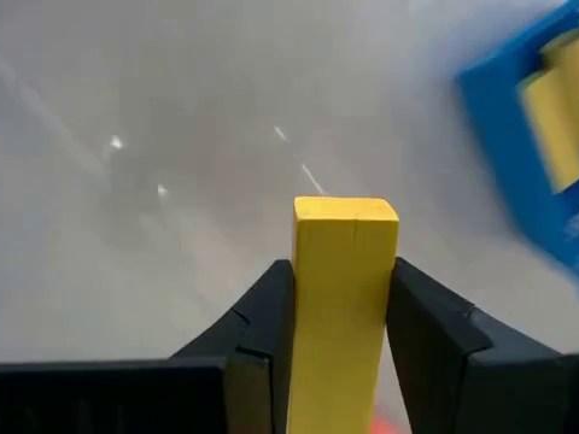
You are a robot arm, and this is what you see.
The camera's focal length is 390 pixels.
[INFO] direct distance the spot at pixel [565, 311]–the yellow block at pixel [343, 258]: 27.5 cm.
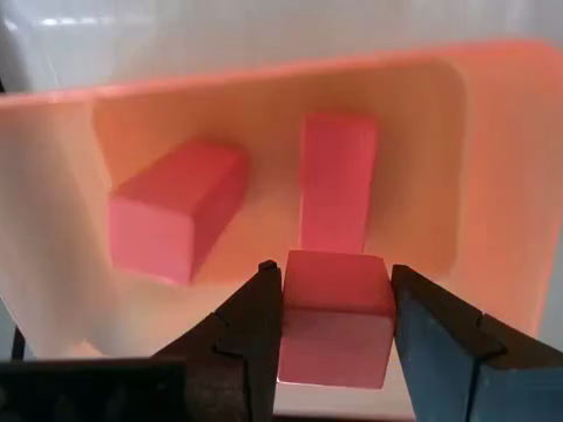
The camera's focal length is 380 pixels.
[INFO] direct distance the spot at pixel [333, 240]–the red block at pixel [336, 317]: 7.2 cm.
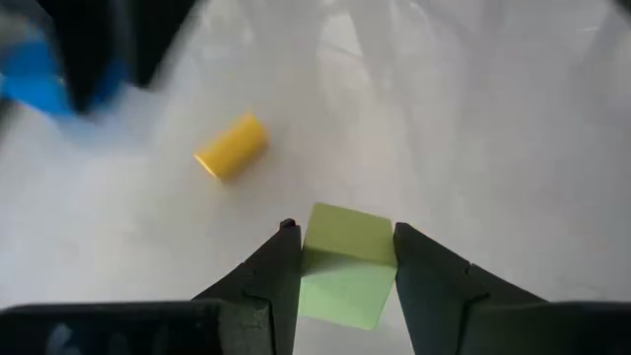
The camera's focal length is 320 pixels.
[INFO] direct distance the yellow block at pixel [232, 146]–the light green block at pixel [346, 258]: 23.0 cm.
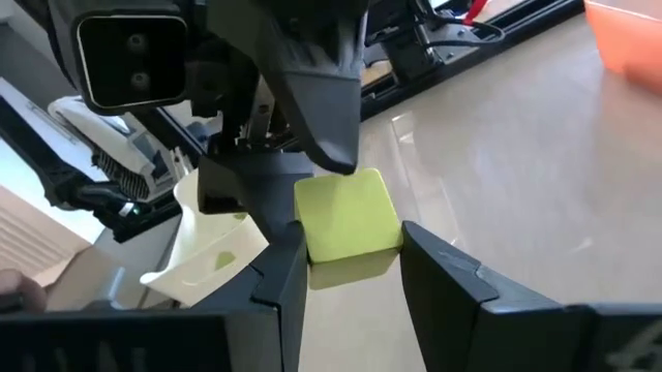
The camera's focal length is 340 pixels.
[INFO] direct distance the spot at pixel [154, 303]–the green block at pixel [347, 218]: 44.2 cm.
